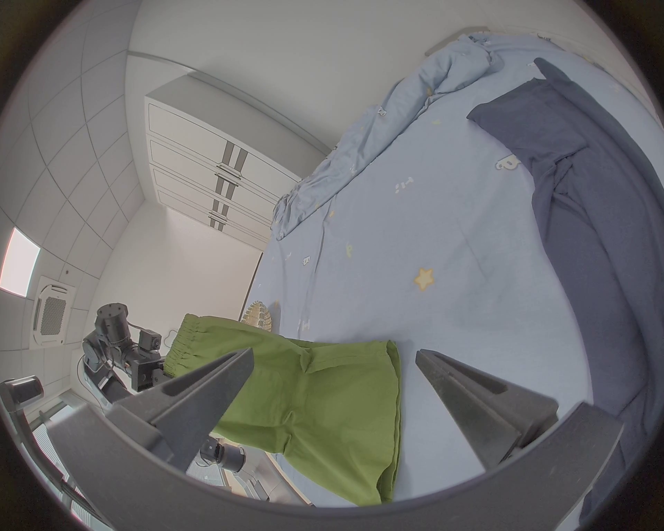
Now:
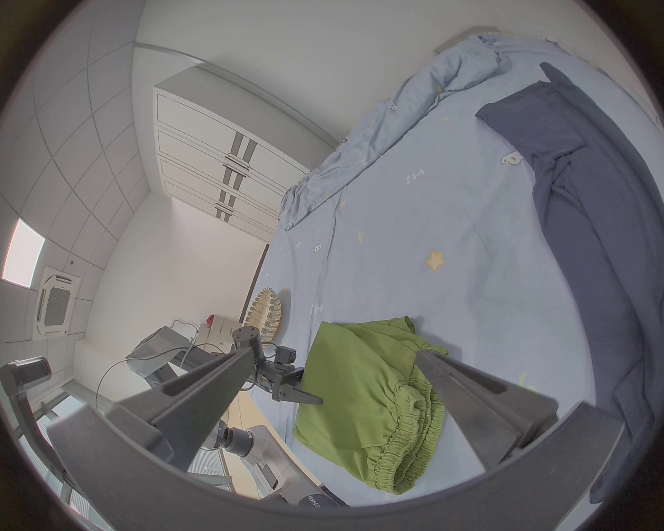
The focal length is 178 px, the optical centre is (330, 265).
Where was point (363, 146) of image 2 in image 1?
[352, 153]
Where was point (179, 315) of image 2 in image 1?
[175, 325]
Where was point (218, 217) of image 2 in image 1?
[212, 226]
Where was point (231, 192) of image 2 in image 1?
[224, 202]
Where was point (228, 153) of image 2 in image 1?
[220, 162]
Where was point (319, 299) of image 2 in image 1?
[307, 315]
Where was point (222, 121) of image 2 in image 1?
[213, 130]
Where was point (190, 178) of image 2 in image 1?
[183, 187]
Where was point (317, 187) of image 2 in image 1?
[308, 197]
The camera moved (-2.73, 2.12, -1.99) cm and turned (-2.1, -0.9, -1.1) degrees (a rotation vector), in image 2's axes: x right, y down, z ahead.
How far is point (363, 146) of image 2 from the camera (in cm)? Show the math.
Same point in image 1: (352, 153)
Lens distortion: too large to triangulate
Depth by eye ≈ 60.1 cm
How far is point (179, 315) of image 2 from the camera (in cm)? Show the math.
Same point in image 1: (175, 325)
Lens distortion: too large to triangulate
Depth by eye ≈ 259.8 cm
